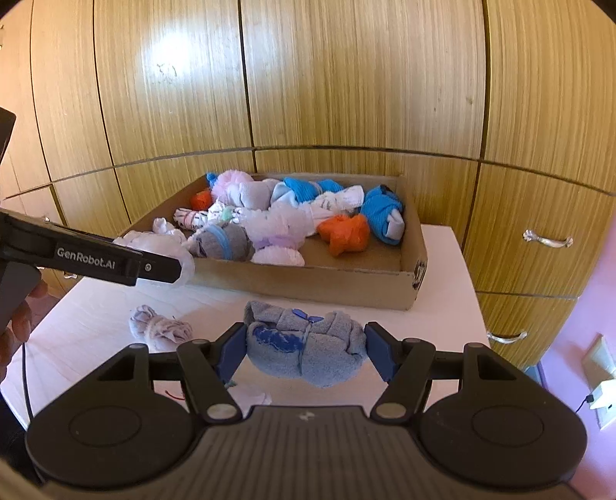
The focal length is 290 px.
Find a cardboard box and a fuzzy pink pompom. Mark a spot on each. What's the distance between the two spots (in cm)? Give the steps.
Cardboard box: pixel (384, 276), depth ≈ 19.8 cm
Fuzzy pink pompom: pixel (230, 177), depth ≈ 38.4 cm
Gap in the image plane ≈ 21.4 cm
Depth gap = 38.4 − 19.8 = 18.6 cm
Distance = √(gap in the image plane² + depth gap²) = √(21.4² + 18.6²) = 28.4 cm
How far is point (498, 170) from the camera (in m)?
0.327
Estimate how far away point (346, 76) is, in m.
0.309
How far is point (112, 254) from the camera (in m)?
0.118
